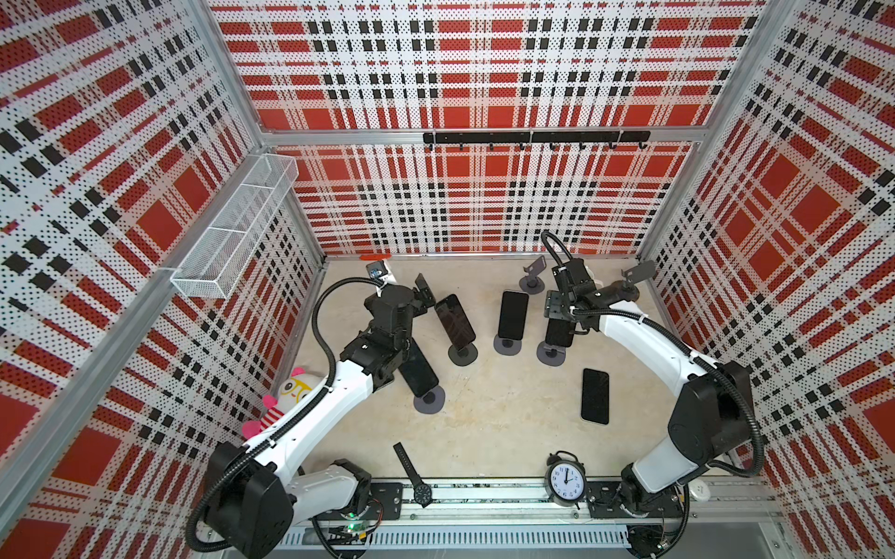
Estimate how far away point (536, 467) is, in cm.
79.5
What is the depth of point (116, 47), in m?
0.557
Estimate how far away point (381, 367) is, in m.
0.558
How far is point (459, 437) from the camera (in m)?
0.845
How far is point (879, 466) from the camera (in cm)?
55.9
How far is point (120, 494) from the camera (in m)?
0.554
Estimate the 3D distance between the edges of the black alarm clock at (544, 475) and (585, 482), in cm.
9.2
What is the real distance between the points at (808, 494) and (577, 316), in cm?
58.9
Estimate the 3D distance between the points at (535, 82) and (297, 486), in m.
0.955
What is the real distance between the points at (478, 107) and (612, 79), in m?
0.326
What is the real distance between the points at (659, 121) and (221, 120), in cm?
108.5
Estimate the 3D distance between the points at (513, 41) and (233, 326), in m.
0.929
